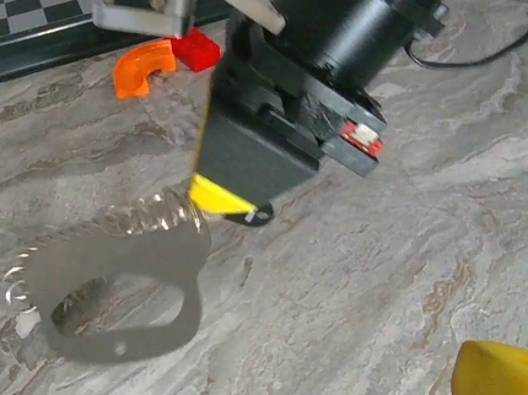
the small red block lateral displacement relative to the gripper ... left by 14 millimetres
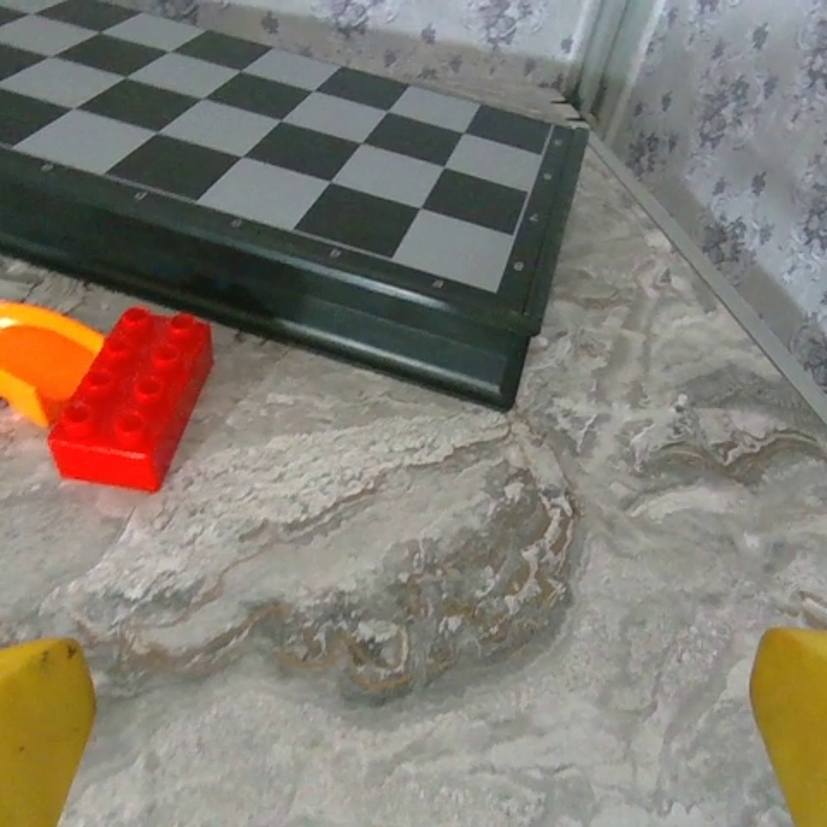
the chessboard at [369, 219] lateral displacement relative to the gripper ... left by 19 millimetres
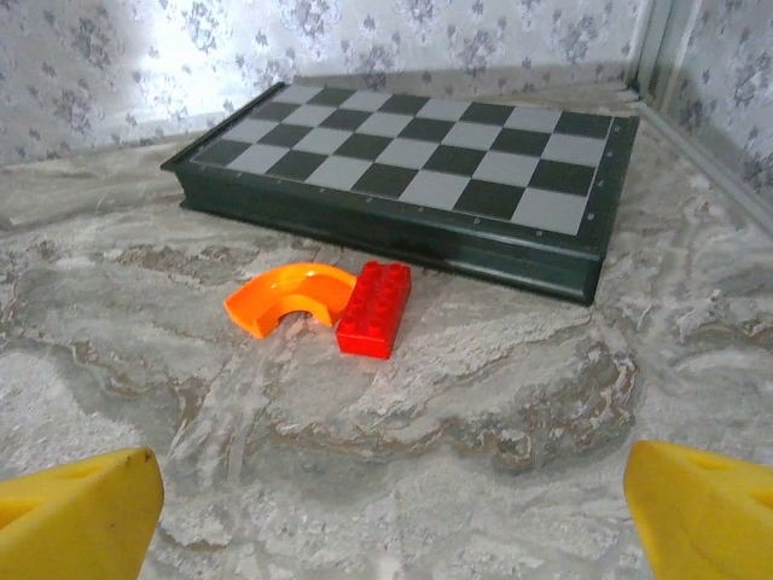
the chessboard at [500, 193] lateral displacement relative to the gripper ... right by 77 millimetres
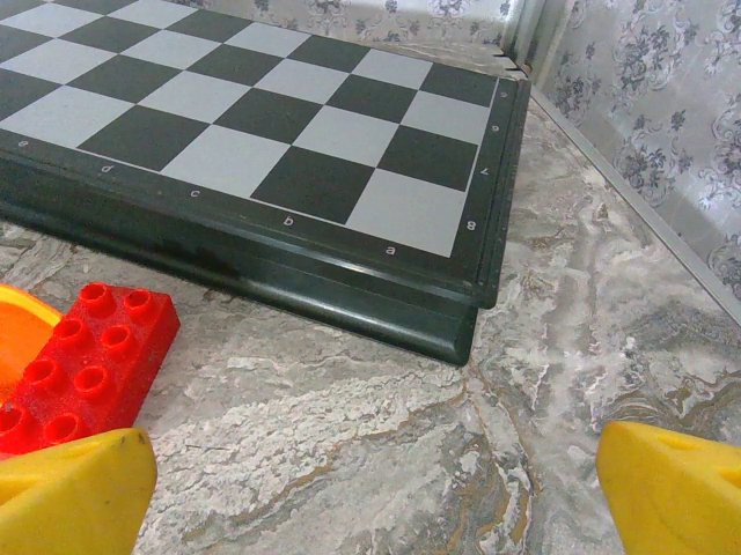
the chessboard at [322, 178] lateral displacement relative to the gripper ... left by 21 millimetres
